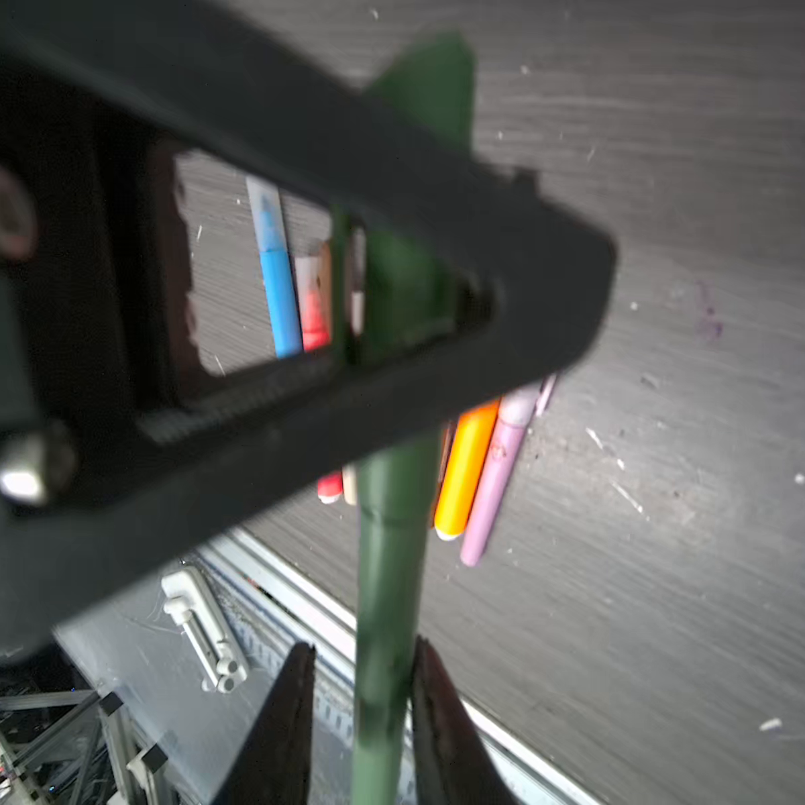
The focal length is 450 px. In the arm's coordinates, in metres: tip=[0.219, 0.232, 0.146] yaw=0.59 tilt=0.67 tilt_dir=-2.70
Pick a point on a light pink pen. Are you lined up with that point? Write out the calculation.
Light pink pen: at (498, 457)
Going straight down, the gripper lands at: (552, 435)
Error right in the picture ≈ -0.019 m
Error up in the picture ≈ -0.010 m
Picture right, in the arm's axes = (cos(yaw), sin(yaw)) = (cos(0.59), sin(0.59)) = (0.831, 0.556)
Picture up, in the arm's axes = (-sin(yaw), cos(yaw)) = (-0.556, 0.831)
Move = error right × picture right + error up × picture up = -0.019 × (0.831, 0.556) + (-0.010) × (-0.556, 0.831) = (-0.010, -0.019) m
Target = tip + move = (0.219, 0.232) + (-0.010, -0.019) = (0.209, 0.213) m
Length of the move = √((-0.010)² + (-0.019)²) = 0.021 m
Lined up (within 0.02 m)? 0.021 ≥ 0.02, so no
